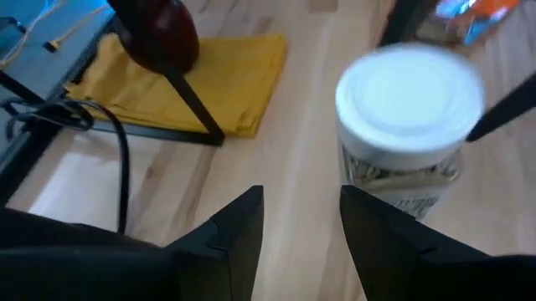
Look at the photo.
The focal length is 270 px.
(1) If a pan meant to centre the white-lidded jar went the right way but far too far, which edge of the view would the white-lidded jar drift toward, left or right?
Solution: left
(2) Suppose a robot drags the white-lidded jar a little to the left. Relative to the image, is that away from the centre or toward the centre?
Solution: toward the centre
